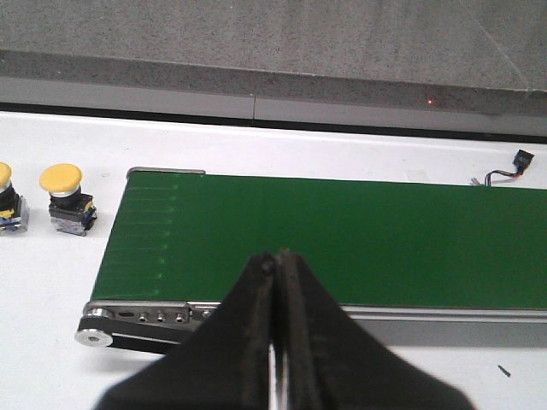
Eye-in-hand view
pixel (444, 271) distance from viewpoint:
38.0cm.
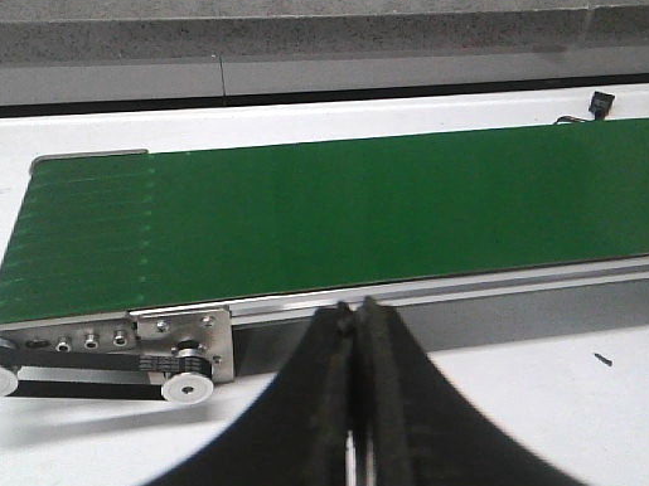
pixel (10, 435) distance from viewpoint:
36.8cm.
